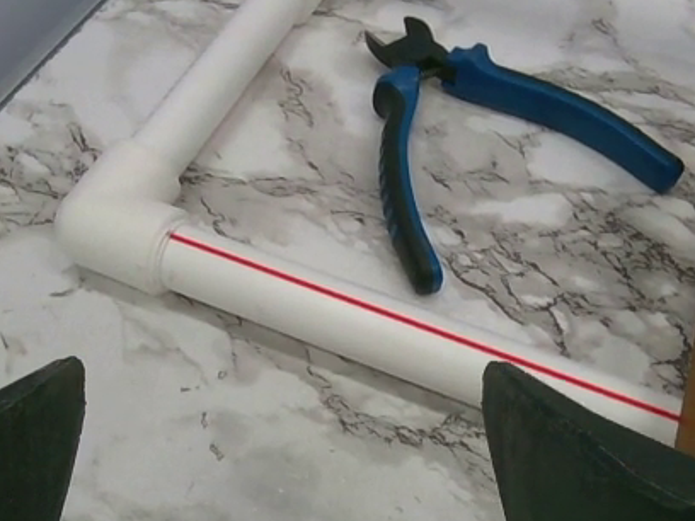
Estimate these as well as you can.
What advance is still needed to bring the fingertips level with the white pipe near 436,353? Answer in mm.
I'd say 41 mm.

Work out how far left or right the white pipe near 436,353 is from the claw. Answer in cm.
Something like 4.6 cm right.

